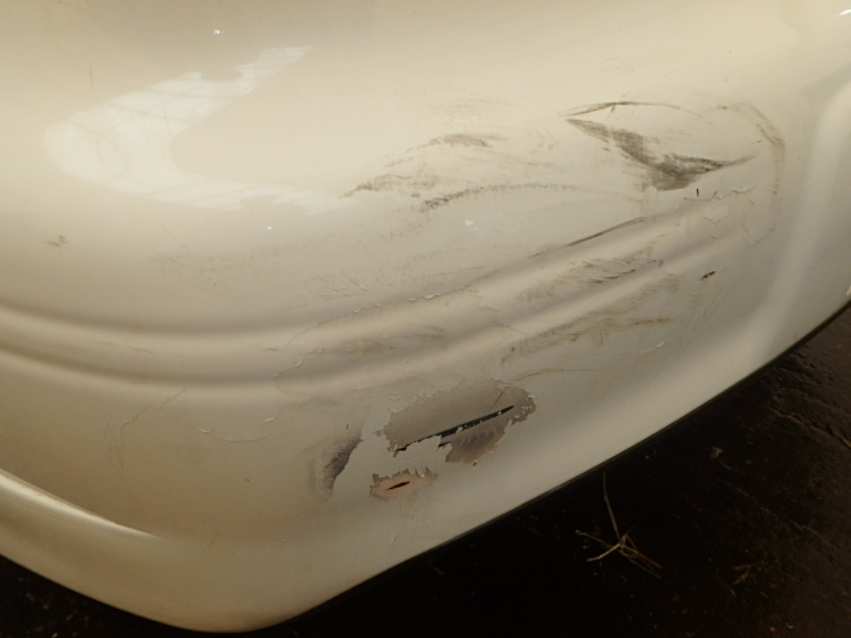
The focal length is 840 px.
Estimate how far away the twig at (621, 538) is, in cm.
93.9
